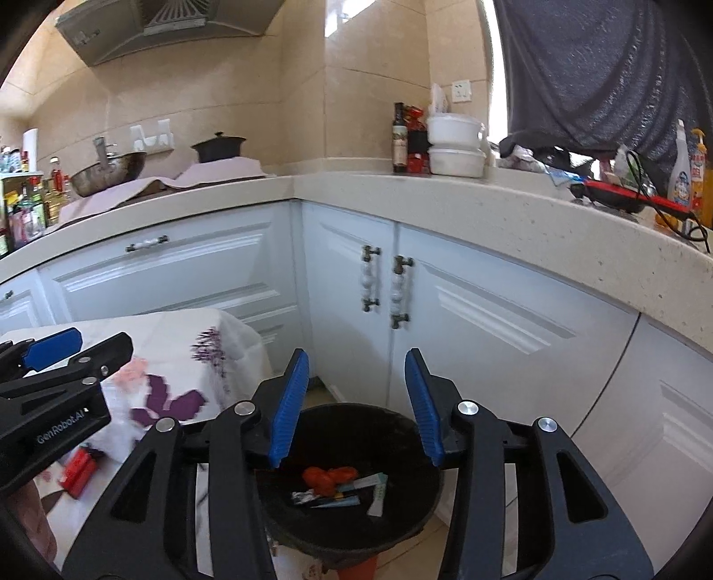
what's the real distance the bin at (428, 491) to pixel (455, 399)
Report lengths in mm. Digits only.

348

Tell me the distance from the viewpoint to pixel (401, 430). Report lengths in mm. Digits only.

403

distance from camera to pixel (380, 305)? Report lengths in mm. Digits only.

483

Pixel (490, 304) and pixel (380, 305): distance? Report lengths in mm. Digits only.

224

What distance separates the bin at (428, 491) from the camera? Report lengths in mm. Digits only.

309

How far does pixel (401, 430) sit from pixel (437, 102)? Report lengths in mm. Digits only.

966

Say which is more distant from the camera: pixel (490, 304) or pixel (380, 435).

pixel (380, 435)

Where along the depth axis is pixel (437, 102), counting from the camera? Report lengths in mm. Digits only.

764

